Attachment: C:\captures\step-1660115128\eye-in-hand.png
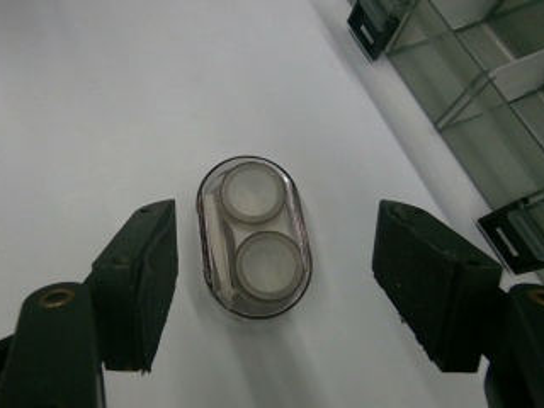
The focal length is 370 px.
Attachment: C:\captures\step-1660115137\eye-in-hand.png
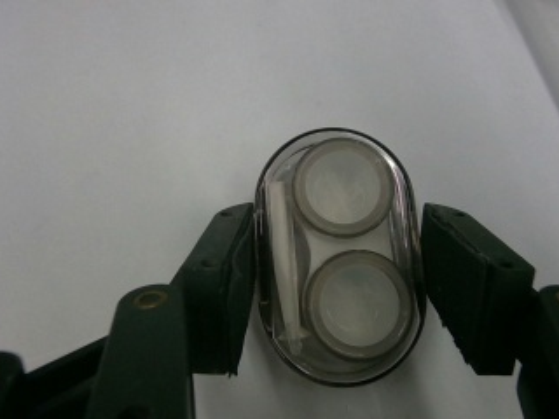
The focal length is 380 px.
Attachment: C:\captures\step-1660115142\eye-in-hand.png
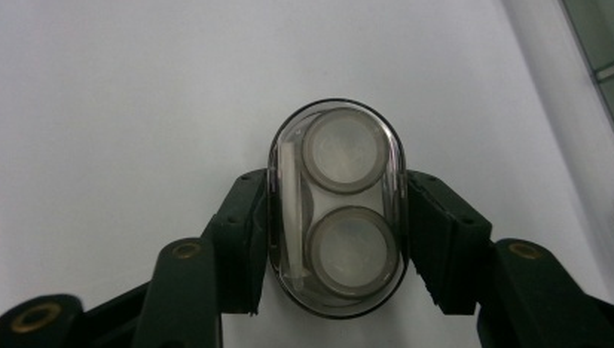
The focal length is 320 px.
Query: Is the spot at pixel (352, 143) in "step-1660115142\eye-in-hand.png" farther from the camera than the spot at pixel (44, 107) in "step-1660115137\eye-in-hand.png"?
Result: No
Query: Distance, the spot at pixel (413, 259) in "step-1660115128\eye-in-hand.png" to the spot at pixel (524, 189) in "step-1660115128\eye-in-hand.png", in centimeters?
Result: 9.9 cm
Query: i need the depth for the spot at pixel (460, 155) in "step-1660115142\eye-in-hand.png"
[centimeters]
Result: 11.5 cm
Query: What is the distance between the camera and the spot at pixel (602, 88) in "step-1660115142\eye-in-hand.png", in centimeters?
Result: 11.6 cm
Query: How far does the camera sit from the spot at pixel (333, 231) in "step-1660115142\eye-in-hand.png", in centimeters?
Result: 8.1 cm
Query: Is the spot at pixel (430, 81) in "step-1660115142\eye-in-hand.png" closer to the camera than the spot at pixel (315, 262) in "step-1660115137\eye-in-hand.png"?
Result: No
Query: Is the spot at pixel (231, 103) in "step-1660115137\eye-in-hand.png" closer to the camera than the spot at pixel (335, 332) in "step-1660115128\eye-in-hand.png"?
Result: Yes
